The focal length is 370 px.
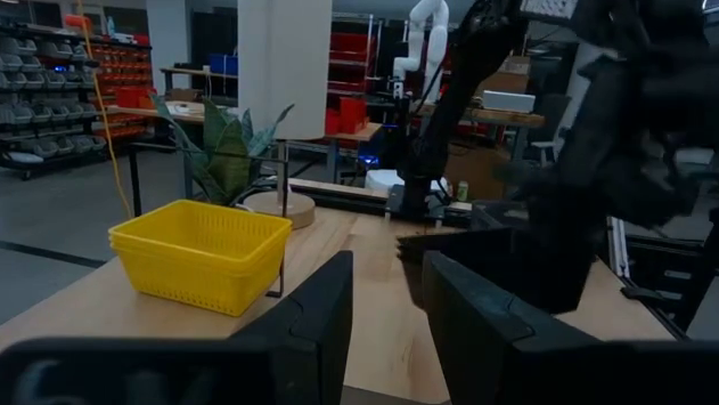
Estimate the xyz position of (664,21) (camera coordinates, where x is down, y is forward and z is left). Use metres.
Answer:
(-0.147, 0.298, -0.248)

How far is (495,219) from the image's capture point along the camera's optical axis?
2.210 ft

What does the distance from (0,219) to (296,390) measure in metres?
3.316

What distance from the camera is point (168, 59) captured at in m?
4.450

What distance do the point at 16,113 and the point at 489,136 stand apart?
3953 millimetres

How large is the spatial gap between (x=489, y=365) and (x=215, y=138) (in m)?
0.475

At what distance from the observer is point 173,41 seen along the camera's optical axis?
14.387ft

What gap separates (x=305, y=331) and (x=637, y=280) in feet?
3.240

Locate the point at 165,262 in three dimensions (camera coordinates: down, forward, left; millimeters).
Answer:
(66, 398, 210)

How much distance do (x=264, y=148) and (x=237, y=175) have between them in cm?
5.3

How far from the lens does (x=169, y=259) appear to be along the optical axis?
39.3 centimetres

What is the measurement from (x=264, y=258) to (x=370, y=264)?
0.235m

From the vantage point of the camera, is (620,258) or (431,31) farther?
(431,31)

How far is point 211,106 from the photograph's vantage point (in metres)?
0.463

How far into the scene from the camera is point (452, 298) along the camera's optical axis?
8.2 centimetres

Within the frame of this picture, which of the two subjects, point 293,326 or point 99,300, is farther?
point 99,300

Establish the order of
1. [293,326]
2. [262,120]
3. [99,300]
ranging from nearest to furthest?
1. [293,326]
2. [99,300]
3. [262,120]

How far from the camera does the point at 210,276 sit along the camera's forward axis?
0.393 m

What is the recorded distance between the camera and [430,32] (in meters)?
2.296

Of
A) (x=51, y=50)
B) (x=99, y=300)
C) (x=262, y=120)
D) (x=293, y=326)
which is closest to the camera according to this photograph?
(x=293, y=326)

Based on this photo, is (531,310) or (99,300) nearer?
(531,310)

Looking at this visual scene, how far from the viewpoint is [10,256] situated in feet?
6.521

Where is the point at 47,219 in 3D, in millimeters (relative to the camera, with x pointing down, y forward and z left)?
(116, 2459, 2101)
